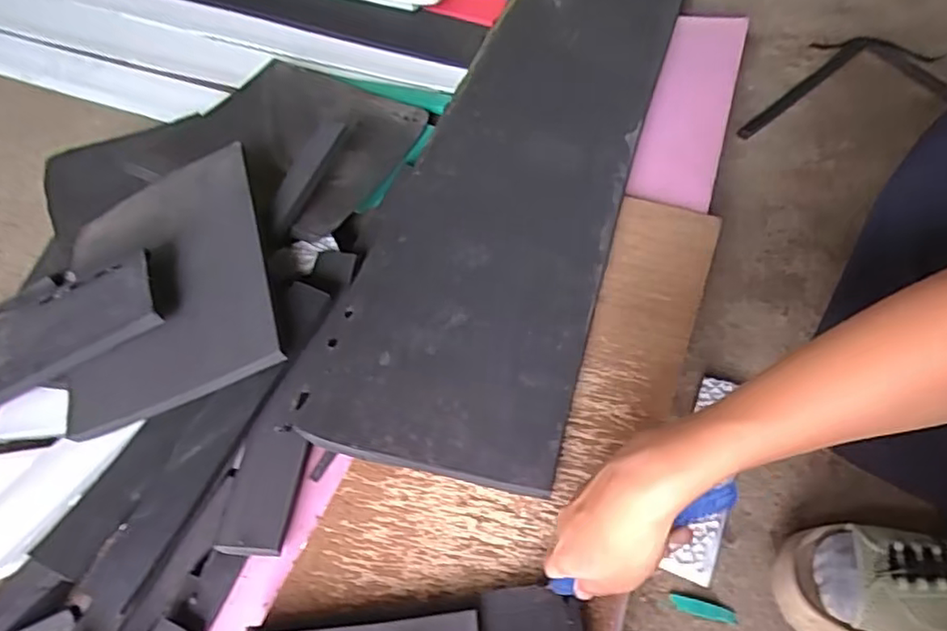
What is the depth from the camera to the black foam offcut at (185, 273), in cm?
56.8
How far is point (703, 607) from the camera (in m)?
0.513
